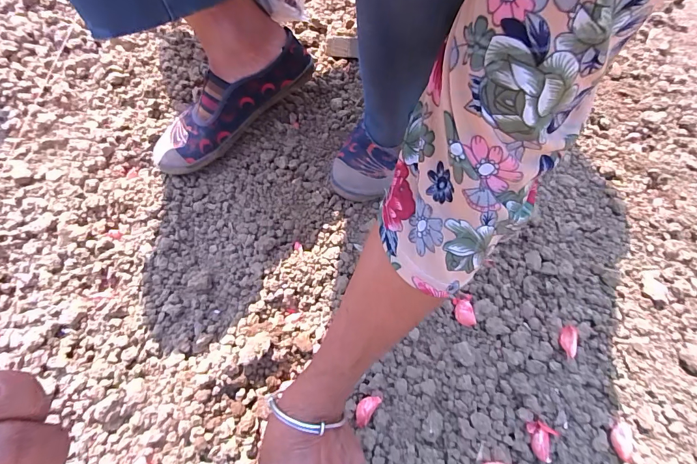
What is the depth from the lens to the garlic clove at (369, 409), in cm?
37.3
